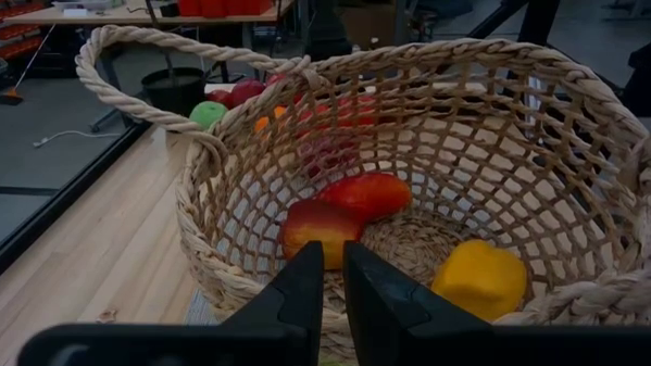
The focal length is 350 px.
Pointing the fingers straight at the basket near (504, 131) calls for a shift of 158 millimetres right and 8 millimetres up.
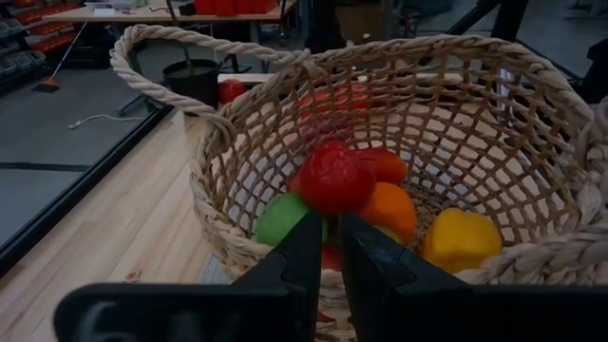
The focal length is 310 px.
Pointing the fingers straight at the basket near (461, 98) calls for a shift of 148 millimetres right and 22 millimetres up.
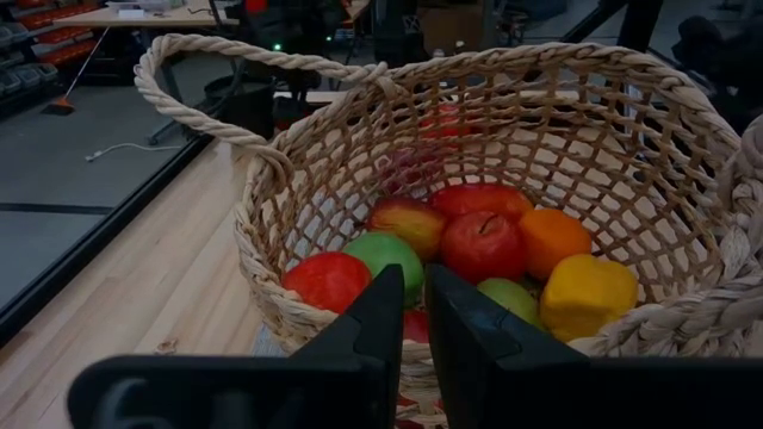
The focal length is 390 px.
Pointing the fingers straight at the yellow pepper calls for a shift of 149 millimetres right and 94 millimetres down.
